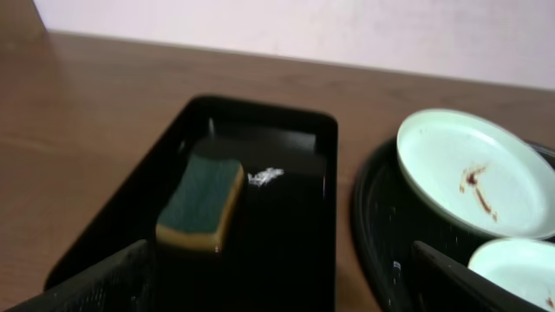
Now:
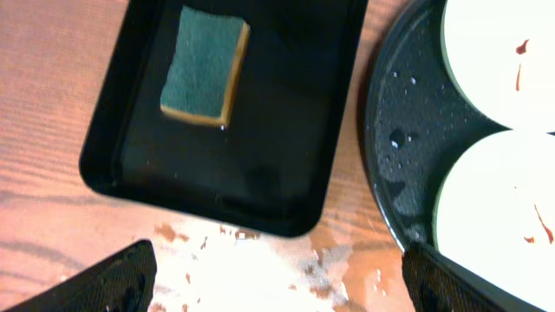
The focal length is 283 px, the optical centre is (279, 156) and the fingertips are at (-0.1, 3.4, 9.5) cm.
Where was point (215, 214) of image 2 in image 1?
out of view
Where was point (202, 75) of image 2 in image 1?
[201, 202]
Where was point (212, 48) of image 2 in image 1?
[213, 183]
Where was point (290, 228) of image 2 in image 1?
out of view
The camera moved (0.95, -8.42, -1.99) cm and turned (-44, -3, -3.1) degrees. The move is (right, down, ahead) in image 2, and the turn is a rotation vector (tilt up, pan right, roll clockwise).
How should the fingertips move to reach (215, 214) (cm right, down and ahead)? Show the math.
Match in image 1: out of view, so can't triangulate
Depth by eye ~ 24.1 cm
Right of the camera = (x - centre x) * depth / focal length = (215 - 279) * 24.1 / 283 = -5.5 cm
Down from the camera = (y - centre y) * depth / focal length = (214 - 156) * 24.1 / 283 = 4.9 cm
From the fingertips = (right, down, depth) - fingertips = (-5.5, 4.9, 24.1) - (-0.1, 3.4, 9.5) = (-5.4, 1.5, 14.6) cm
If I closed now, would that point be between the fingertips? no
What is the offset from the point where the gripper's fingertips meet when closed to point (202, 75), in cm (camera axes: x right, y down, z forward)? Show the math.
Match in image 1: (201, 202)
Lens distortion: small
Without the rotation = (201, 202) rotated by (44, 3, 3.1) degrees = (207, -45)
Parallax in y = -45 - 75 = -120 px
Pixels from centre = -45 - 156 = -201 px
Depth = (focal length * move down - pixels from centre * move ahead) / parallax = (283 * (-8.42) - (-201) * (-1.99)) / (-120) = (-2382.86 - 399.99) / (-120) = -2782.85 / (-120) = 23.2 cm
Right of the camera = (x - centre x) * depth / focal length = (202 - 279) * 23.2 / 283 = -6.3 cm
Down from the camera = (y - centre y) * depth / focal length = (75 - 156) * 23.2 / 283 = -6.6 cm
From the fingertips = (right, down, depth) - fingertips = (-6.3, -6.6, 23.2) - (-0.1, 3.4, 9.5) = (-6.2, -10.0, 13.7) cm
If I closed now, would that point be between the fingertips? no
